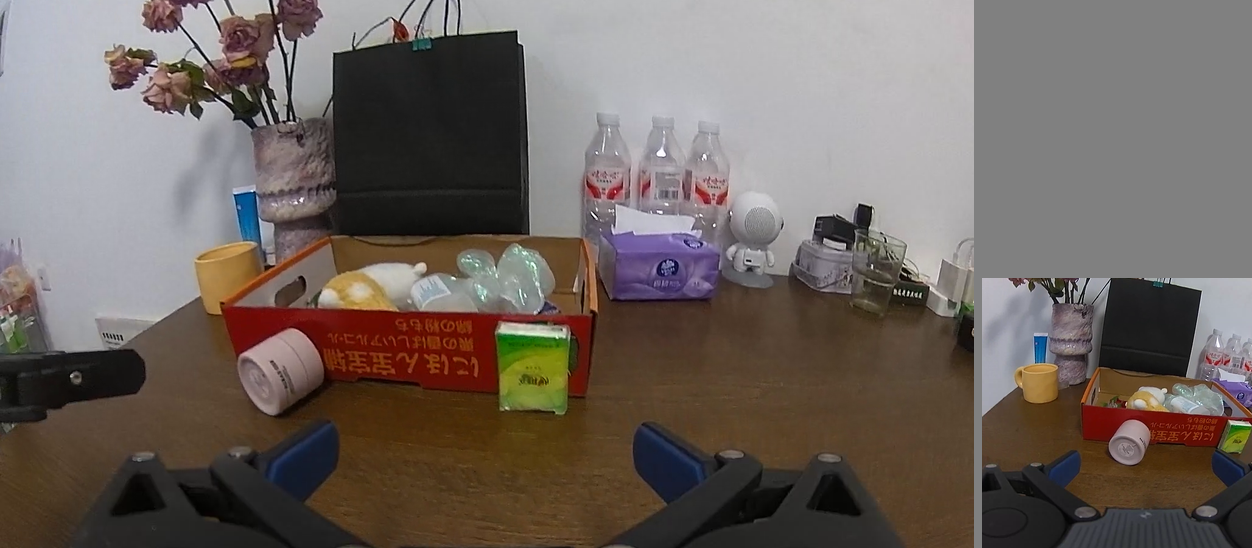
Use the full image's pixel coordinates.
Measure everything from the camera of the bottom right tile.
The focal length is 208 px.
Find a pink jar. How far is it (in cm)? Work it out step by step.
Pixel: (1129, 446)
Endpoints: (1119, 462), (1140, 421)
Size in the image = √((1140 - 1119)² + (462 - 421)²) = 46 px
True size ≈ 7.3 cm
Distance from the camera = focal length × true size / size in the image = 208 × 7.3 / 46 = 33.0 cm
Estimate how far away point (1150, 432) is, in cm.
36.1
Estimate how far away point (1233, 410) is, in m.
0.46
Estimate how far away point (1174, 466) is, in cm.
32.7
